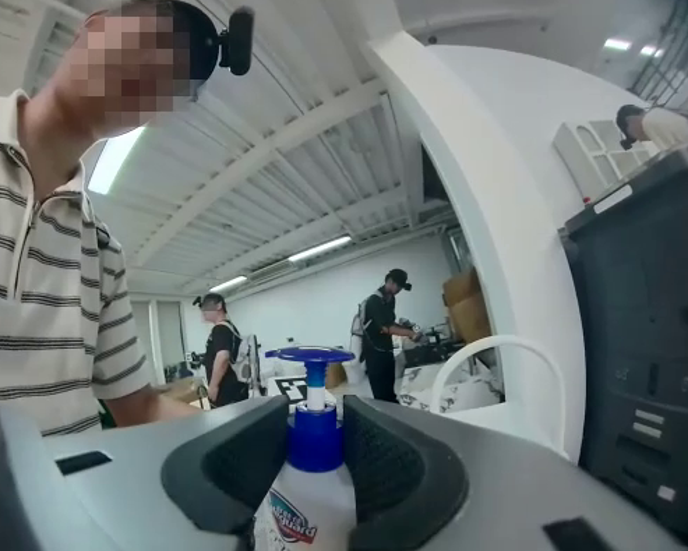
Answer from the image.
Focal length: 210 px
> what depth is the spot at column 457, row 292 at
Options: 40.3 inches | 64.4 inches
64.4 inches
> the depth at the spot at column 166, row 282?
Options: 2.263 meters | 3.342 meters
3.342 meters
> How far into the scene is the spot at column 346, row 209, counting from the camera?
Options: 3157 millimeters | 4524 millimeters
3157 millimeters
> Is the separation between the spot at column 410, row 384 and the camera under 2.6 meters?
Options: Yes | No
Yes
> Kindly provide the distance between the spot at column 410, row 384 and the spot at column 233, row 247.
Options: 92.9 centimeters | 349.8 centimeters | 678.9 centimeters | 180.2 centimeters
349.8 centimeters
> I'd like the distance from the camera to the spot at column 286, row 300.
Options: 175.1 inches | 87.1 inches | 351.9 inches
175.1 inches
